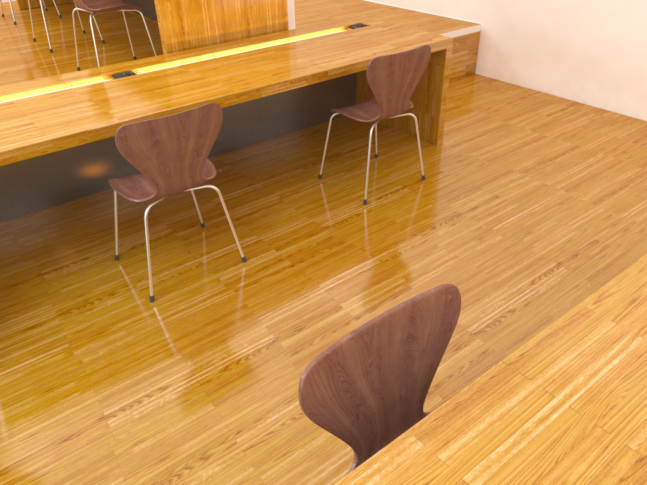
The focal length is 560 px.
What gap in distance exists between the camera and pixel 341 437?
39.6 inches

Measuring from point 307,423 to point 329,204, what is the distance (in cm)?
131

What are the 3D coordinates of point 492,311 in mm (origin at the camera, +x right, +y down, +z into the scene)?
(619, 251, 2052)

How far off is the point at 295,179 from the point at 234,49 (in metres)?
0.74

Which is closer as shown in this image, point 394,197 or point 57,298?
point 57,298

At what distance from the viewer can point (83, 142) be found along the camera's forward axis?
200 cm

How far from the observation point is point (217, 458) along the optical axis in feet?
5.10

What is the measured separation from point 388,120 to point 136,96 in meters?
1.74

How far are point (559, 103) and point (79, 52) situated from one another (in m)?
3.29

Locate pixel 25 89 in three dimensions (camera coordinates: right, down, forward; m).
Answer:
(-1.27, -0.65, 2.39)

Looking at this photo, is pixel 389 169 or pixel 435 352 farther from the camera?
pixel 389 169

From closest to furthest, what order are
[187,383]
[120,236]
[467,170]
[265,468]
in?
[265,468] → [187,383] → [120,236] → [467,170]

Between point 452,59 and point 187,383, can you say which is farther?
point 452,59

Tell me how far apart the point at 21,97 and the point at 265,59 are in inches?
43.1

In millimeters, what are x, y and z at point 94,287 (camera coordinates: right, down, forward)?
(-906, 179, 2215)

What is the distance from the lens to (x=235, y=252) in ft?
7.89

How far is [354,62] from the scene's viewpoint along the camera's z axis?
264 cm

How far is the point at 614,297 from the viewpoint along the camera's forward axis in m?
1.16

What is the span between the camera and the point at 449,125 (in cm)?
356

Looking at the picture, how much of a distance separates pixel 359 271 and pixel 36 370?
121cm

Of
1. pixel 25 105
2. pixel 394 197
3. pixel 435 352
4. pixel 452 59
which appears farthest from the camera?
pixel 452 59

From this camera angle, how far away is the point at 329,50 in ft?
9.29

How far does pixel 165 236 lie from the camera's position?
252 centimetres
